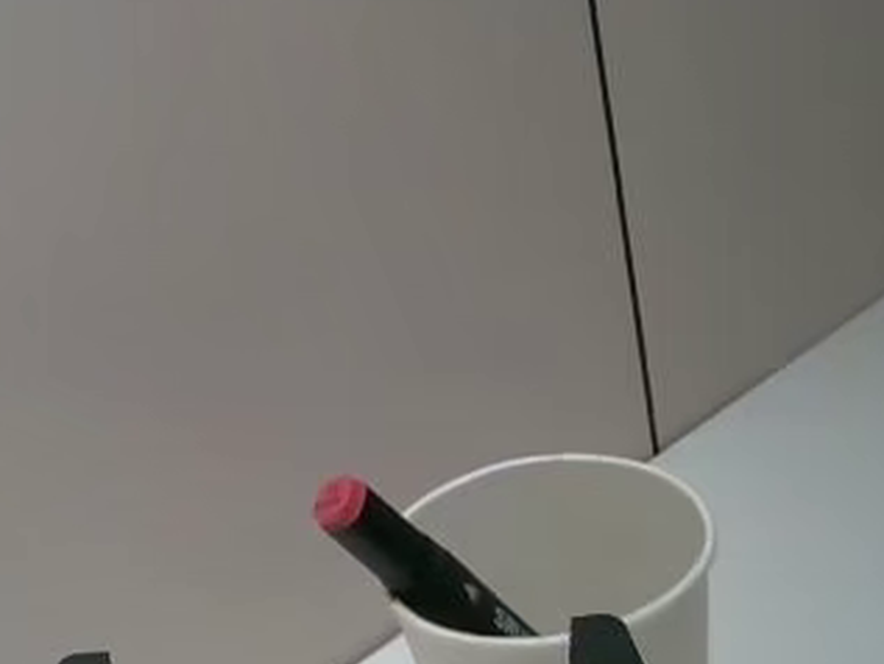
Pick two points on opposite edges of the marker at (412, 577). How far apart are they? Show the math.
Real size: about 1.8 cm
Edges: (395, 599), (440, 545)
Size in pixels = sqrt((440 - 395)^2 + (599 - 545)^2) = 70 px
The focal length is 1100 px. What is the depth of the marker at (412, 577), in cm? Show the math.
Depth = focal length * real size / size in pixels = 1100 * 1.8 / 70 = 28.3 cm
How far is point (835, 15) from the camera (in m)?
0.570
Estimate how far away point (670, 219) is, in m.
0.520
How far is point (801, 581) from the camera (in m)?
0.427
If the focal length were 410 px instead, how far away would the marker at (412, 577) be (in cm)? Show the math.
Depth = focal length * real size / size in pixels = 410 * 1.8 / 70 = 10.5 cm
